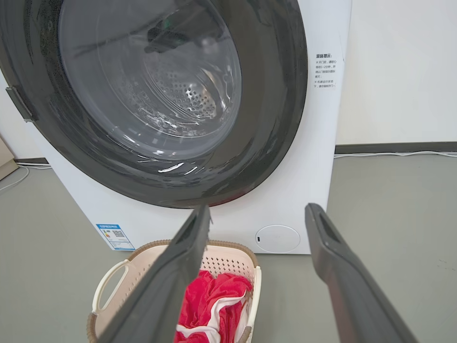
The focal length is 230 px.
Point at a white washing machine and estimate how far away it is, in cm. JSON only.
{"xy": [174, 93], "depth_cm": 45.0}
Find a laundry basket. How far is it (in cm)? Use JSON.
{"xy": [229, 257], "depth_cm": 57.0}
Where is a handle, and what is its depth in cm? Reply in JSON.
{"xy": [122, 263], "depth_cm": 51.8}
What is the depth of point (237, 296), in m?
0.487
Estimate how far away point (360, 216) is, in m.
0.797
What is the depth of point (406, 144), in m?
1.118
